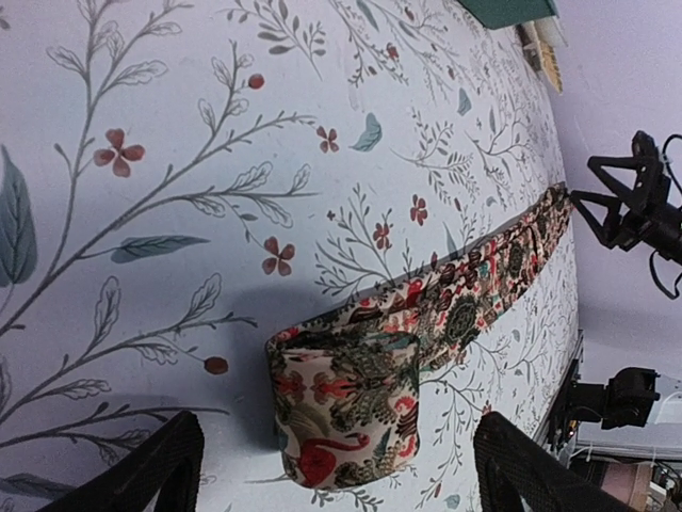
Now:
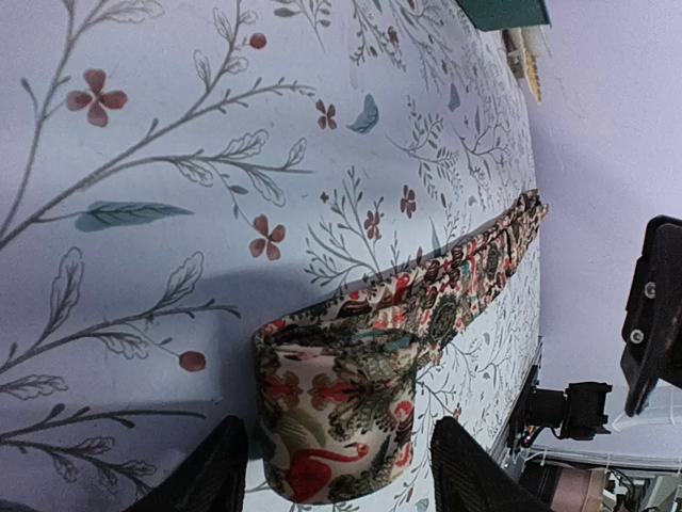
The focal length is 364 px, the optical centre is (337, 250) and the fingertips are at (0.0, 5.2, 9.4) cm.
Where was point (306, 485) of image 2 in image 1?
[315, 472]
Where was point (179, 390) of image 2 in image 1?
[205, 390]
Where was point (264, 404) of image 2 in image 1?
[277, 400]
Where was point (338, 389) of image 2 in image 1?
[337, 386]
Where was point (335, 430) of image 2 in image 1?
[336, 422]
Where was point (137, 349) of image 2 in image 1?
[168, 356]
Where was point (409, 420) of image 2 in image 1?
[412, 415]
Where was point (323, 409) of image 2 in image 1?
[324, 403]
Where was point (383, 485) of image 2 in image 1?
[386, 474]
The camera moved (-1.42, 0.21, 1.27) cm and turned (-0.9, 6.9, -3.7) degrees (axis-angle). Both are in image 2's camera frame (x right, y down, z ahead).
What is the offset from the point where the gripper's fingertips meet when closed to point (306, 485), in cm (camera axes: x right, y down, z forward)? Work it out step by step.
Same point in image 1: (315, 472)
Lens distortion: significant, but it mostly cancels in the depth
With the camera's turn undone = (315, 472) rotated by (0.9, -6.9, 3.7) degrees = (257, 465)
Disparity in x = 257 - 306 = -49 px
Pixels from centre = 257 - 337 = -80 px
Depth = (focal length × move right - pixels from centre × move ahead) / disparity = (364 × (-1.42) - (-80) × 1.27) / (-49) = (-516.88 - (-101.6)) / (-49) = -415.28 / (-49) = 8.5 cm
Right of the camera ≈ -0.9 cm
Down from the camera ≈ 6.4 cm
Offset = (right, down, depth) - fingertips = (-0.9, 6.4, 8.5) - (0.0, 5.2, 9.4) = (-0.9, 1.2, -0.9) cm
Would the fingertips close on that exact spot? yes
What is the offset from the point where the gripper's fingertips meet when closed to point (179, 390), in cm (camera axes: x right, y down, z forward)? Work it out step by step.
Same point in image 1: (205, 390)
Lens distortion: significant, but it mostly cancels in the depth
With the camera's turn undone = (205, 390) rotated by (0.9, -6.9, 3.7) degrees = (145, 380)
Disparity in x = 145 - 179 = -34 px
Pixels from centre = 145 - 337 = -192 px
Depth = (focal length × move right - pixels from centre × move ahead) / disparity = (364 × (-1.42) - (-192) × 1.27) / (-34) = (-516.88 - (-243.84)) / (-34) = -273.04 / (-34) = 8.0 cm
Right of the camera ≈ -3.9 cm
Down from the camera ≈ 3.5 cm
Offset = (right, down, depth) - fingertips = (-3.9, 3.5, 8.0) - (0.0, 5.2, 9.4) = (-3.9, -1.7, -1.4) cm
Would the fingertips close on that exact spot? no
